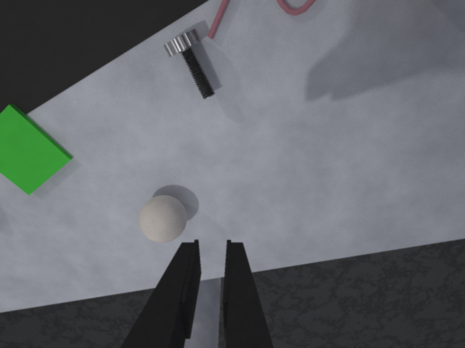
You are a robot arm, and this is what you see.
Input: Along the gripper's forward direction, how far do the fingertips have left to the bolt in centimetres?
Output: 11.4
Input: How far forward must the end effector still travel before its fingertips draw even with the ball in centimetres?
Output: 10.5
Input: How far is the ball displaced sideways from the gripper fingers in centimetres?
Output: 5.1 to the left
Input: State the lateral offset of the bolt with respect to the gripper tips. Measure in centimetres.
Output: 2.6 to the left
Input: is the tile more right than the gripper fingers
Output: No
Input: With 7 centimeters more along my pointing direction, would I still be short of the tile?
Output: Yes
